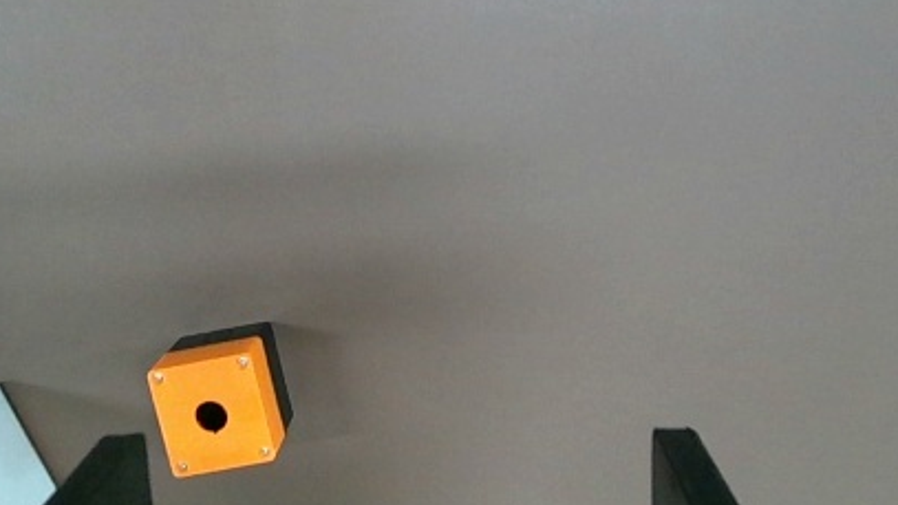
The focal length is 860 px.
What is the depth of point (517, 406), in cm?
63.0
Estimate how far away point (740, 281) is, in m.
0.61
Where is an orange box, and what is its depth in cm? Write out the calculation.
Position in the image: (219, 393)
Endpoints: (206, 333), (233, 467)
Size in the image = √((233 - 206)² + (467 - 333)²) = 137 px
True size ≈ 9.5 cm
Depth = focal length · true size / size in the image = 860 · 9.5 / 137 = 59.6 cm
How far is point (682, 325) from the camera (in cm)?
62.0
